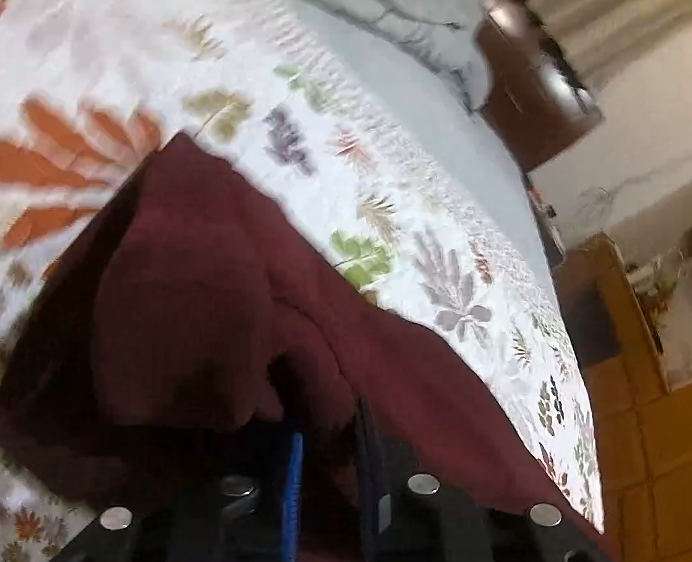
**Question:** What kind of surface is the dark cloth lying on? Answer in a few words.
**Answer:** A leaf-patterned bedspread

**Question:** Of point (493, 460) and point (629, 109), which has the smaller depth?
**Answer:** Point (493, 460) is closest.

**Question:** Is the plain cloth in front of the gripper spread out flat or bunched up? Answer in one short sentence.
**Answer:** It is bunched up, with loose folds.

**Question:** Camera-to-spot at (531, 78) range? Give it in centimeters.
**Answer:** Estimated at 172.0 centimetres.

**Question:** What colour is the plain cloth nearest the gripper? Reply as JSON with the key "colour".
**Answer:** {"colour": "maroon"}

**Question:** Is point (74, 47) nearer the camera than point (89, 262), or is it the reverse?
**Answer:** Closer: point (89, 262)

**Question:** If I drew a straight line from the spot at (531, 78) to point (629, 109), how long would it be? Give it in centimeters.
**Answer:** I'd say 69.2 centimetres.

